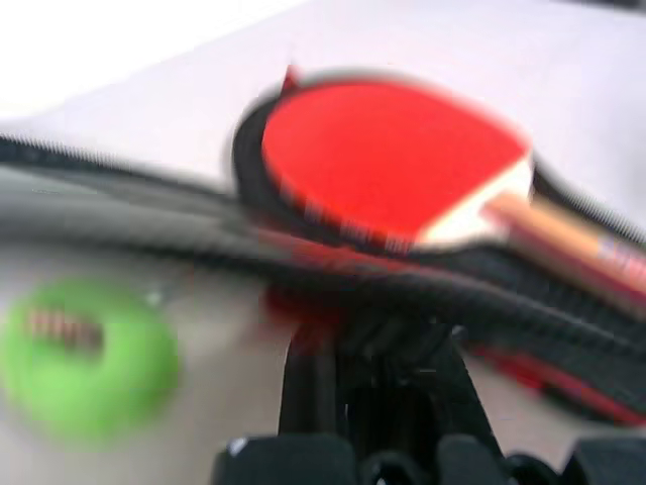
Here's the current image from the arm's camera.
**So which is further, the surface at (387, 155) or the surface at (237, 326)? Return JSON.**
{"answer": "surface at (387, 155)"}

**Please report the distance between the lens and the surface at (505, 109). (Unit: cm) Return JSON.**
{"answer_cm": 31.5}

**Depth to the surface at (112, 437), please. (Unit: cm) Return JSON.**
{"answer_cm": 14.9}

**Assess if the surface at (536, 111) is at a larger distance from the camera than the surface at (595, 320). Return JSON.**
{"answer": true}

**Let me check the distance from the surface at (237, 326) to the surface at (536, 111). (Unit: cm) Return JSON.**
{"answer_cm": 28.7}

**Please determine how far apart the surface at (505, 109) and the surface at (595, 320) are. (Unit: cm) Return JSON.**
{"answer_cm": 21.5}

